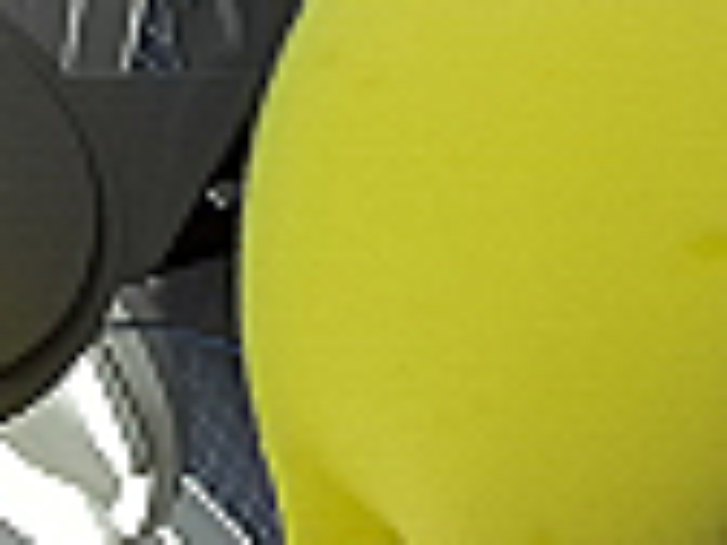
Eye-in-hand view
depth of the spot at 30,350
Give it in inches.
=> 8.7
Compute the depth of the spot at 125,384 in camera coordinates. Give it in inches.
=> 29.5
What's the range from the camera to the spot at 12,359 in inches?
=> 8.5
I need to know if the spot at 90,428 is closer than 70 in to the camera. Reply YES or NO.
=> YES
